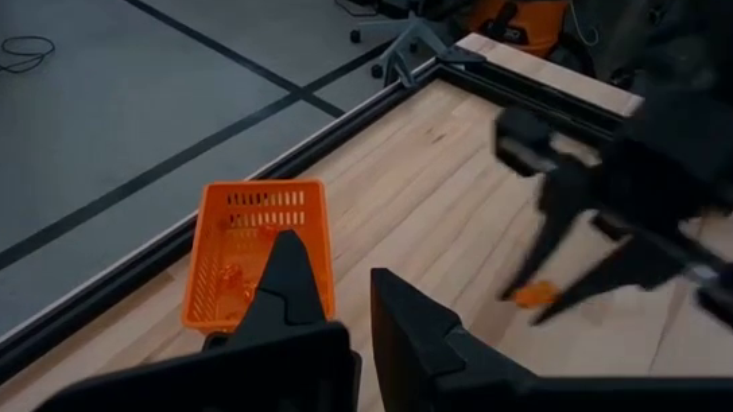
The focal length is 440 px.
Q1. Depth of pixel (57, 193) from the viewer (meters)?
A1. 1.59

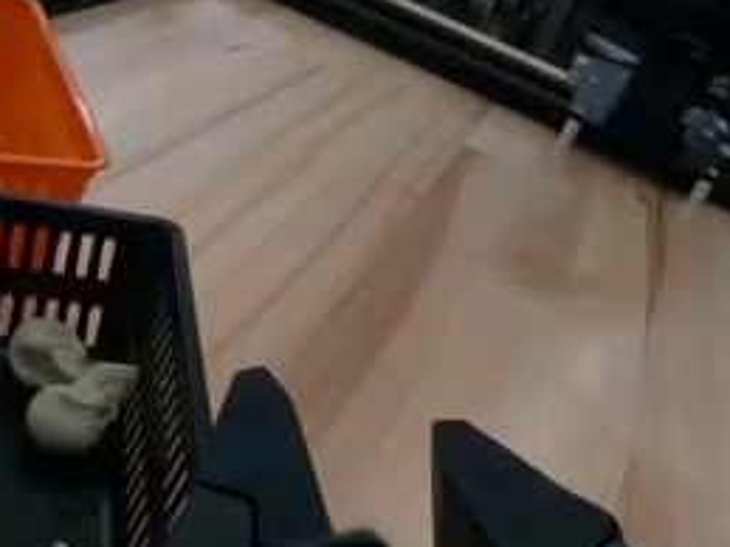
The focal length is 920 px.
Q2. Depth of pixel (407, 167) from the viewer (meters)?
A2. 0.55

